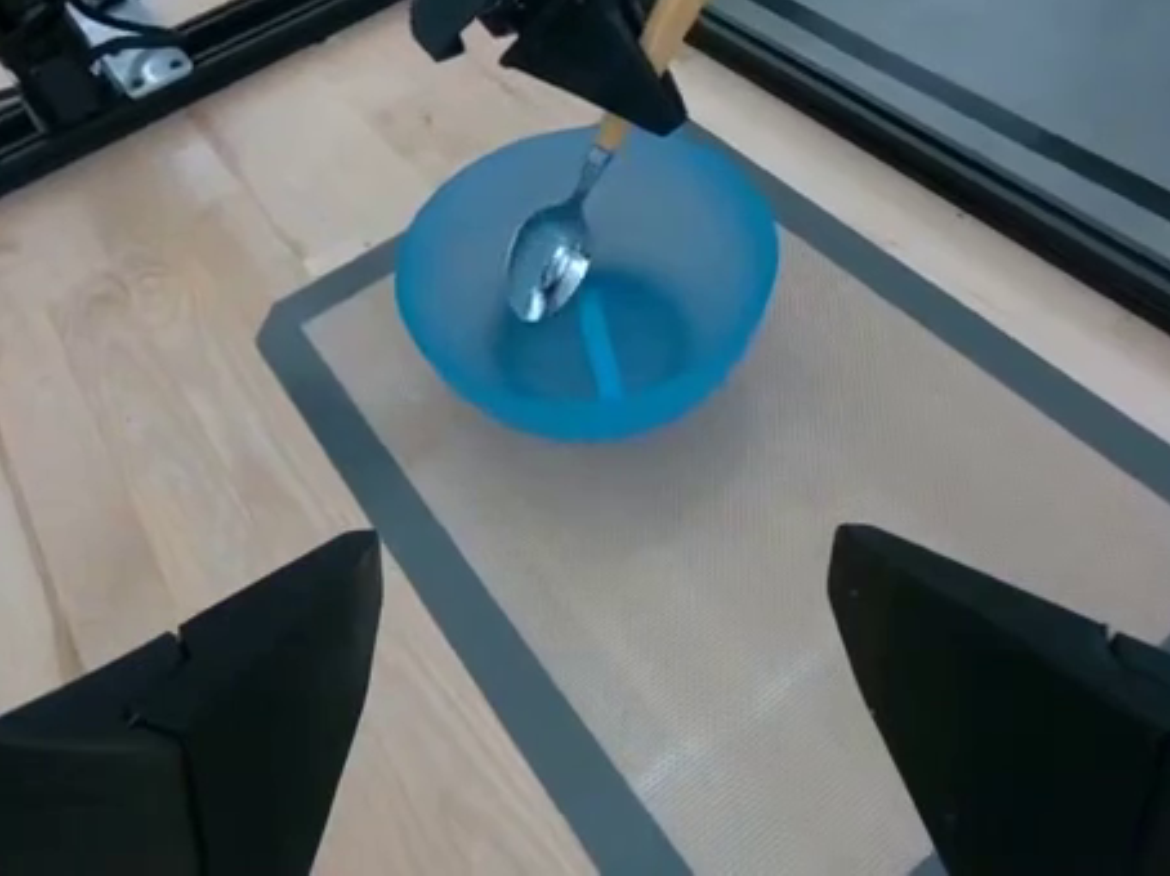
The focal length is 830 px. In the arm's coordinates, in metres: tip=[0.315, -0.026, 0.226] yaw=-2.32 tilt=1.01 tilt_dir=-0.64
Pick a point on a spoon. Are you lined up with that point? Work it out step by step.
Spoon: pixel (568, 233)
Spot straight below the gripper: (667, 852)
Offset right in the image: about -0.021 m
Offset up in the image: about 0.286 m
Image right, in the arm's axes = (cos(yaw), sin(yaw)) = (cos(-2.32), sin(-2.32)) = (-0.681, -0.732)
Image up, in the arm's axes = (-sin(yaw), cos(yaw)) = (0.732, -0.681)
Move = offset right * image right + offset up * image up = -0.021 * (-0.681, -0.732) + 0.286 * (0.732, -0.681) = (0.224, -0.179) m
New position = tip + move = (0.315, -0.026) + (0.224, -0.179) = (0.539, -0.205) m
Length of the move = sqrt(0.224^2 + (-0.179)^2) = 0.287 m
Lined up (within 0.02 m)? 0.287 >= 0.02, so no
